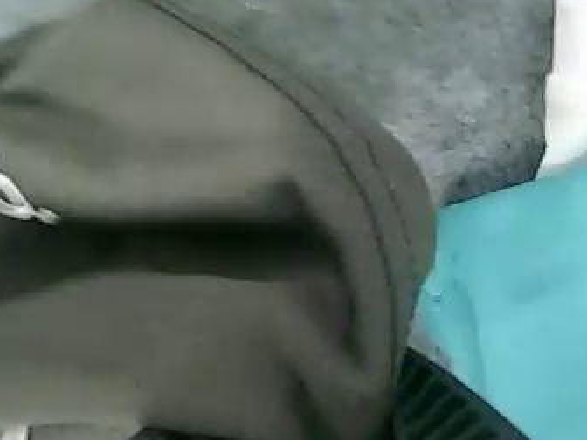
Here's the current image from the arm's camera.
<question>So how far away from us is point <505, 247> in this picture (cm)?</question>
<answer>Roughly 19.3 cm</answer>
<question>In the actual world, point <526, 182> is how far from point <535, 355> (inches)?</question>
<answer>Roughly 1.9 in</answer>
